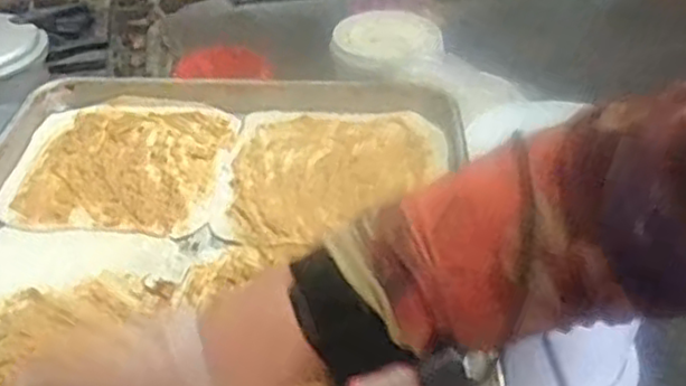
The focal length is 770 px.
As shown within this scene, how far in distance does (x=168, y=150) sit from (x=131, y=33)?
1.712 m

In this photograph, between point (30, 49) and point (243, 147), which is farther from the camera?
point (30, 49)

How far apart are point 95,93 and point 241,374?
1.521 ft

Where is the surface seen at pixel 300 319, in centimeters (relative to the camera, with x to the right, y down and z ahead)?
(-2.0, 5.8, 35.0)

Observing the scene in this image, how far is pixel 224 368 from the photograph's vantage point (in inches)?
13.58

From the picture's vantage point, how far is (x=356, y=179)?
2.102ft

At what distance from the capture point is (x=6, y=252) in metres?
0.571

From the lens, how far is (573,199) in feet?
1.072

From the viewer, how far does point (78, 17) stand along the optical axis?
1838 millimetres

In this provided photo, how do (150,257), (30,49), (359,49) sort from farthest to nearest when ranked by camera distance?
(359,49) > (30,49) > (150,257)

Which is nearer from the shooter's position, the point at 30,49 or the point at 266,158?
the point at 266,158

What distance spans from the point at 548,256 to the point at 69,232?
0.387 meters

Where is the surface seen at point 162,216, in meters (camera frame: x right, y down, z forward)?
(-0.143, 0.019, 0.599)

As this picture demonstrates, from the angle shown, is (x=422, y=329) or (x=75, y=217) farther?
(x=75, y=217)

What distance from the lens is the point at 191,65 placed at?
7.099 feet

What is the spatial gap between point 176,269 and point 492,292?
0.916ft

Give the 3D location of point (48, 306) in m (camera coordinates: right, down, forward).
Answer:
(-0.205, 0.079, 0.523)

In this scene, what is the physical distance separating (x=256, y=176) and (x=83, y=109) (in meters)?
0.203

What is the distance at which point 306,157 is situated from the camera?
2.182 ft

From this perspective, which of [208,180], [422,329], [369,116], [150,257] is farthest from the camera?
[369,116]

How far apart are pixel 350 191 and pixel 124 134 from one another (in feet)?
0.720

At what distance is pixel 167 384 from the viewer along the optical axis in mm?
344

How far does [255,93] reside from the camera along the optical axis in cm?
73.3
